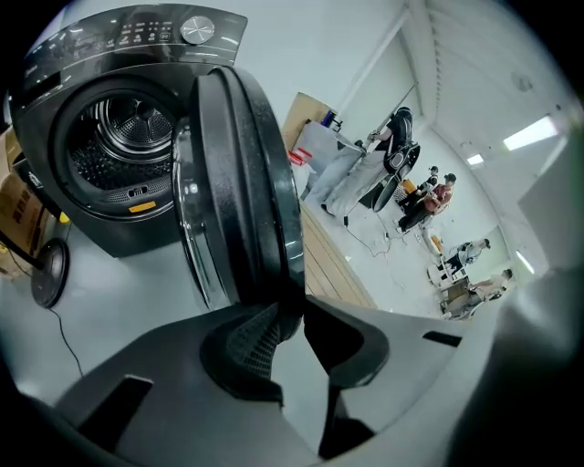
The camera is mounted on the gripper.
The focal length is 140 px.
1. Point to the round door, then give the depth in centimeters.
(242, 181), 8 centimetres
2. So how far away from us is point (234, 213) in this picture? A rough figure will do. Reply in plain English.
From the viewpoint of this photo, point (234, 213) is 8 centimetres away.
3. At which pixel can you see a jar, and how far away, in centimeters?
I don't see any jar in this image.
